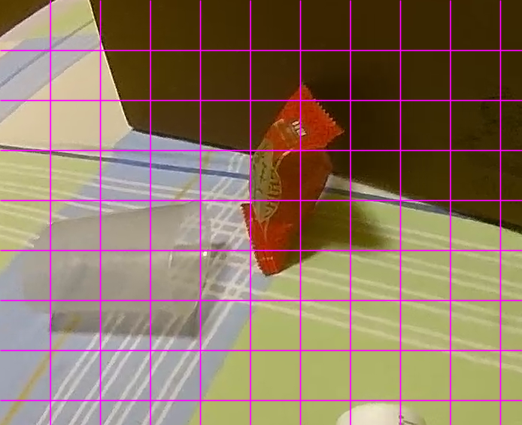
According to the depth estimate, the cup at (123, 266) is 0.219 meters from the camera.
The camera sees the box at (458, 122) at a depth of 0.214 meters.
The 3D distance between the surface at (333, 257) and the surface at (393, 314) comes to 0.040 meters.
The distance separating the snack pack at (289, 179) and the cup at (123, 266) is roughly 0.073 meters.
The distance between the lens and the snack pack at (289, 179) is 0.224 meters.
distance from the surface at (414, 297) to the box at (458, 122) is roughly 0.072 meters
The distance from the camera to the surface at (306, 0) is 0.219 meters.
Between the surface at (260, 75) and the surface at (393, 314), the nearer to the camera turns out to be the surface at (393, 314).
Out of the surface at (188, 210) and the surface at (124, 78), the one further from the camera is the surface at (124, 78).
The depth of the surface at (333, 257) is 0.236 meters.
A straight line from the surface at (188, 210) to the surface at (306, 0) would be 0.097 meters long.
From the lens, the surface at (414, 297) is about 0.211 meters away.
